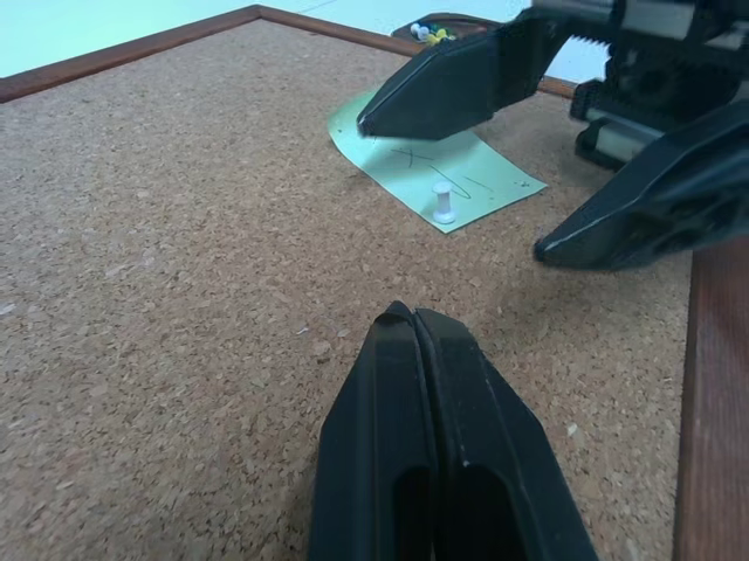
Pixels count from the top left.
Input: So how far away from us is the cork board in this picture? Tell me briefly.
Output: From where the picture was taken, the cork board is about 124 millimeters away.
